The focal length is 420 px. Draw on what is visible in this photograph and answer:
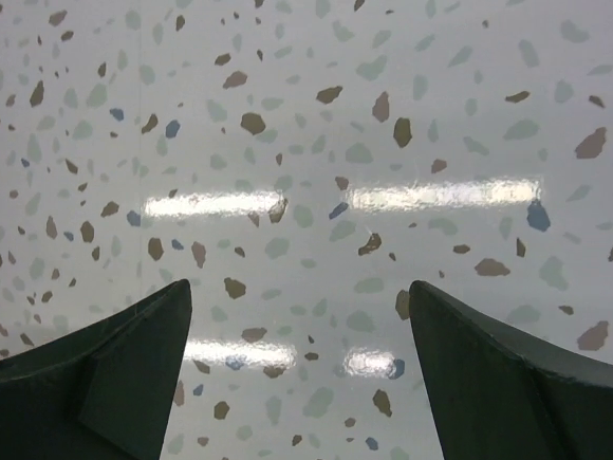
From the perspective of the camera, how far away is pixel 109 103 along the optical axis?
35.8 cm

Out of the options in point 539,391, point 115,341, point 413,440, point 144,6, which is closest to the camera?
point 539,391

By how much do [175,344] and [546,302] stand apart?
23.6 cm

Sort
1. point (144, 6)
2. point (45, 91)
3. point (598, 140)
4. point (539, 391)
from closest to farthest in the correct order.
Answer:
1. point (539, 391)
2. point (598, 140)
3. point (144, 6)
4. point (45, 91)

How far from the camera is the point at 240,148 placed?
32.4cm

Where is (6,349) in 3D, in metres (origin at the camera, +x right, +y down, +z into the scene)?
(-0.283, 0.113, 0.383)

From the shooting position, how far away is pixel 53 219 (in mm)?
371

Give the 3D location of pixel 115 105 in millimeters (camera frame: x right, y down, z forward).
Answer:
(-164, -107, 356)

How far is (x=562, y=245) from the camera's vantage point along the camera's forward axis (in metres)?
0.262

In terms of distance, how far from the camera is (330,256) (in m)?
0.302

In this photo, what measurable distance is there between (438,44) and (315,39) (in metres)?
0.088

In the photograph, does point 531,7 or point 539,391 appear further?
point 531,7

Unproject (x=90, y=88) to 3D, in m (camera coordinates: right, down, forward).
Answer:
(-0.190, -0.124, 0.364)

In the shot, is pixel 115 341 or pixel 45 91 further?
pixel 45 91

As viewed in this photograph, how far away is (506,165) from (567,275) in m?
0.079

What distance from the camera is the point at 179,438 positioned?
332 millimetres

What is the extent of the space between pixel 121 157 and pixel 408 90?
0.240 meters

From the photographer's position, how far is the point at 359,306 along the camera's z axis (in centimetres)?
29.5

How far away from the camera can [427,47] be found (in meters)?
0.288

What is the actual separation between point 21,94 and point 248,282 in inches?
11.22

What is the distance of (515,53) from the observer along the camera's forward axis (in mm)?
273

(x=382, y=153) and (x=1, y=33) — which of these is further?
(x=1, y=33)

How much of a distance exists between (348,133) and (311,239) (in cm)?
8.1
